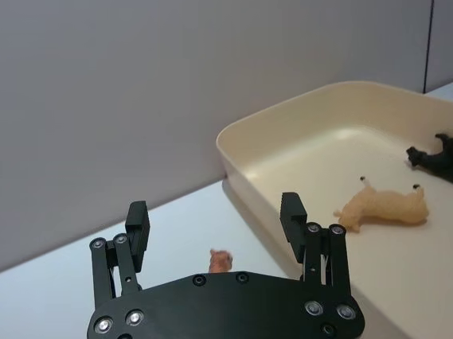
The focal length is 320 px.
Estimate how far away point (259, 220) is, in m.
0.353
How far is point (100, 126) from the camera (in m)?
0.366
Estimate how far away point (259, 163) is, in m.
0.444
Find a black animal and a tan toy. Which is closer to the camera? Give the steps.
Black animal: pixel (439, 163), depth ≈ 35.3 cm
Tan toy: pixel (393, 205), depth ≈ 30.6 cm
Compare the depths: 30.6 < 35.3
Closer: tan toy
